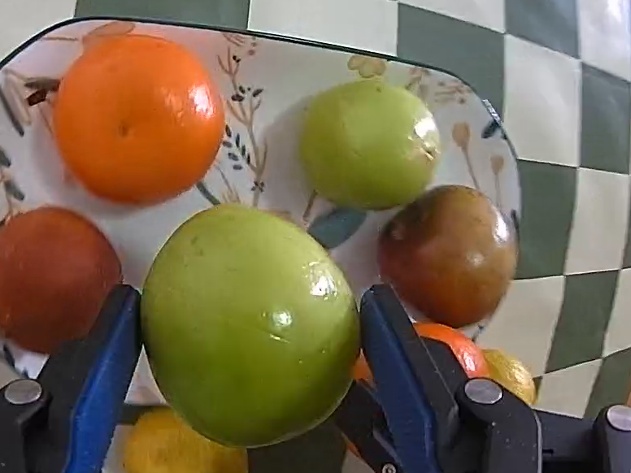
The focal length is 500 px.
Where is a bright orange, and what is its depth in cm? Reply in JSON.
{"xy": [137, 108], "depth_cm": 15.6}
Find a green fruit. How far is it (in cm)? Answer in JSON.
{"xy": [245, 310], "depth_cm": 9.8}
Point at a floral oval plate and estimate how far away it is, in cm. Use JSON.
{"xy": [2, 167], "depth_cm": 18.4}
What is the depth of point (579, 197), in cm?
28.8
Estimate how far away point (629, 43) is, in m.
0.305
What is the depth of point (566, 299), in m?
0.289
